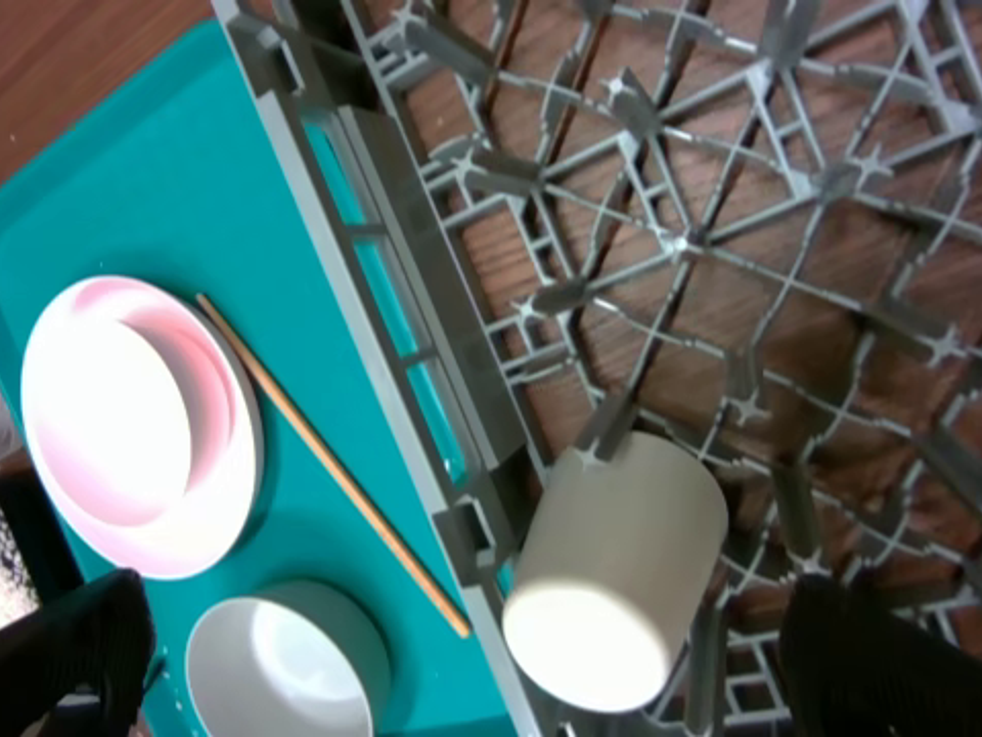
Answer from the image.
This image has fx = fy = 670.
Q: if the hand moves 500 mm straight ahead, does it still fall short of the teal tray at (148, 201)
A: no
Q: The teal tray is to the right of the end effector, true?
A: no
